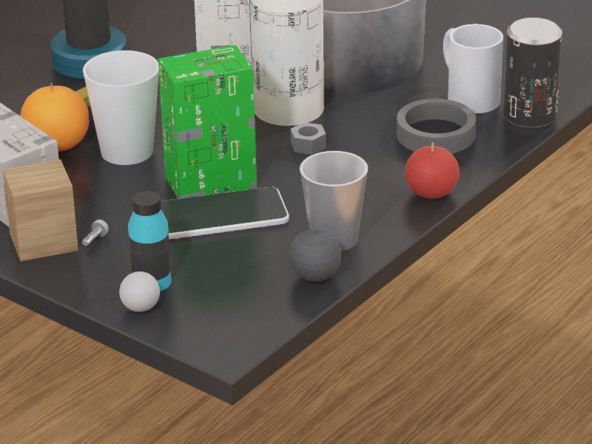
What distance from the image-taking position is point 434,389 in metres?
3.39

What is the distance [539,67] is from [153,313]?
589 millimetres

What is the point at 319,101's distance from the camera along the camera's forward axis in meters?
2.46

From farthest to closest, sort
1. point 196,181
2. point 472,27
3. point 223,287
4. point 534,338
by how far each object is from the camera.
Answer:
1. point 534,338
2. point 472,27
3. point 196,181
4. point 223,287

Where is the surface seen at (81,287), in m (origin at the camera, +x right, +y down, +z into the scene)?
(-0.233, 0.071, 2.159)

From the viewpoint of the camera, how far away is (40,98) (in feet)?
7.76

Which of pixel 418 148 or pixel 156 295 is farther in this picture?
pixel 418 148

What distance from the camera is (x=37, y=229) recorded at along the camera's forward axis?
7.183ft

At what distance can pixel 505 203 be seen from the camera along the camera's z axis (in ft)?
12.76

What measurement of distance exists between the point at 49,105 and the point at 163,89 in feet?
0.55

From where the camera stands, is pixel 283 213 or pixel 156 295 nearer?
pixel 156 295

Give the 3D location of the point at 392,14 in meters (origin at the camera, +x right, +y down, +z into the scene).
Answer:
(0.120, -0.257, 2.467)

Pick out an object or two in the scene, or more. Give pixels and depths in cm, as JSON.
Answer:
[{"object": "cup", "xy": [334, 194], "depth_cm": 215.7}, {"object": "bottle", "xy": [149, 238], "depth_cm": 211.1}]

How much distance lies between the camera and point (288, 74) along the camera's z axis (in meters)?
2.41

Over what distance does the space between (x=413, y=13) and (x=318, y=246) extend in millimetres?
483

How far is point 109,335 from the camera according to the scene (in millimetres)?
2103

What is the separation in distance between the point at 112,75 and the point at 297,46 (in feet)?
0.74

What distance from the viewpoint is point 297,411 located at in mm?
3347
